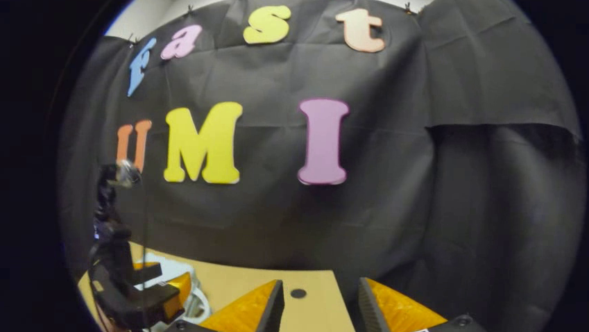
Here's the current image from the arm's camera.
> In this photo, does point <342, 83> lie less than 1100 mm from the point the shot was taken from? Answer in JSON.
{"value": true}
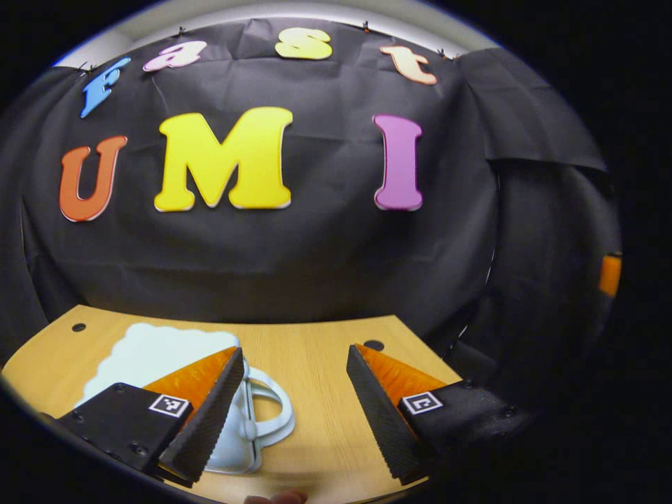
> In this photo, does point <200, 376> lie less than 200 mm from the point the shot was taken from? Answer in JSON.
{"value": true}
